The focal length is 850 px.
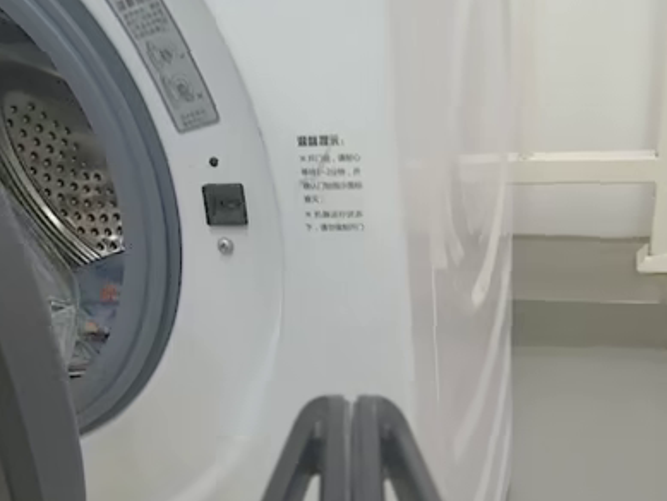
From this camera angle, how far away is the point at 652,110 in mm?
1307

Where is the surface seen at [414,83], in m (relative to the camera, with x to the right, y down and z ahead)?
(0.035, -0.074, 0.389)

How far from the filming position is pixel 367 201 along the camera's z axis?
1.282ft

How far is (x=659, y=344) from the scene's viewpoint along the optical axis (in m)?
1.199

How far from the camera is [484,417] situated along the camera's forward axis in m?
0.683

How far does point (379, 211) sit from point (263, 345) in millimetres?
110

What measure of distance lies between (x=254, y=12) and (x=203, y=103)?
0.193ft

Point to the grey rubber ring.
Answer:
(153, 235)

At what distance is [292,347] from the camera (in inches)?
16.90

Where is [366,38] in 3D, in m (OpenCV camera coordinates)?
(0.013, -0.088, 0.365)

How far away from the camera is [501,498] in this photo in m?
0.852

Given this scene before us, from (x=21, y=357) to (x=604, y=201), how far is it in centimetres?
125.0

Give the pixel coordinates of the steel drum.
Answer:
(54,172)

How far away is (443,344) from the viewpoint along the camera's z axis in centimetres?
47.7

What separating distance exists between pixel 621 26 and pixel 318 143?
1.035 meters

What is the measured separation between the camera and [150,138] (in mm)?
436
